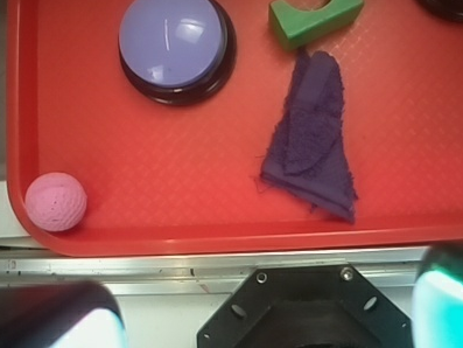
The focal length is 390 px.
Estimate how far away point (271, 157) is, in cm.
28.9
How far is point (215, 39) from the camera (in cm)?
26.2
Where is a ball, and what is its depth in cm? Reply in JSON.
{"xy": [55, 202], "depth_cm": 25.4}
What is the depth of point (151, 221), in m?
0.292
